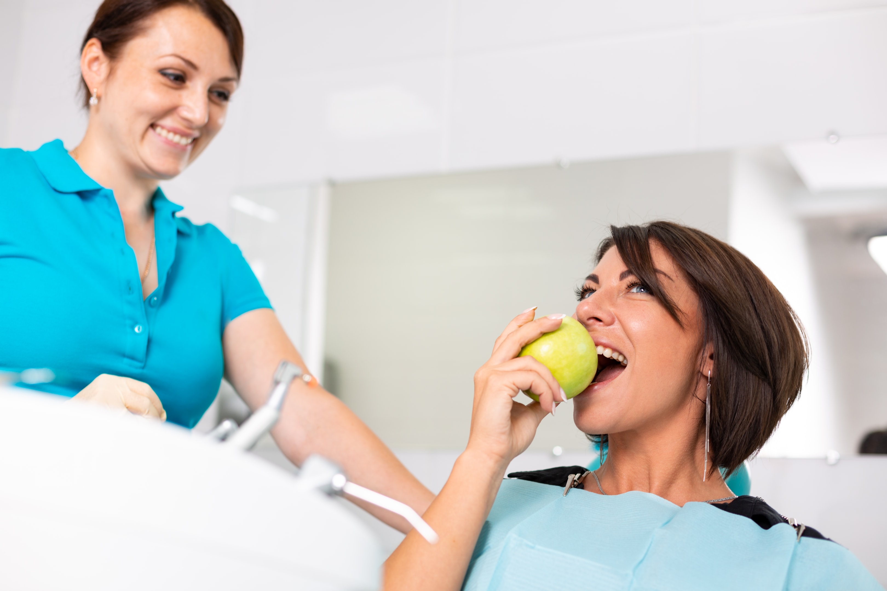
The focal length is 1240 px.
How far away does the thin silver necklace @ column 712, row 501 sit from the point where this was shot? I'd estimate 131.7 centimetres.
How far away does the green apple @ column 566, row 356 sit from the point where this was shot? I'd estimate 126.4 centimetres.
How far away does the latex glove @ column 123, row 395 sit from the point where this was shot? I'd estimate 118.6 centimetres.
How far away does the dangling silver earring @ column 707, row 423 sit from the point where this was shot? I'd estimate 135.1 centimetres.
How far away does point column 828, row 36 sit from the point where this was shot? I'd estimate 186.0 centimetres.
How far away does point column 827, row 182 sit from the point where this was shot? I'd estimate 180.8 centimetres.
